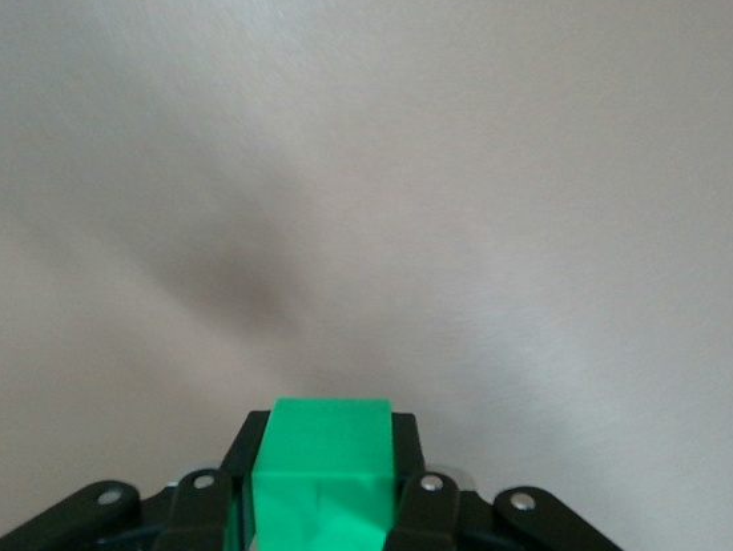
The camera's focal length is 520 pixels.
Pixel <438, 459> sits 23.3 centimeters from the camera.
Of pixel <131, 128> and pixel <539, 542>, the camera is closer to pixel <539, 542>.
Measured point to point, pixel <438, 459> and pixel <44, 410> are 17.0 centimeters apart.
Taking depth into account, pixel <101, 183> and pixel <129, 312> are 5.2 centimeters apart.
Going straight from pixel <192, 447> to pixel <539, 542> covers 16.5 centimeters.
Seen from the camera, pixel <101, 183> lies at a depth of 19.5 centimeters.
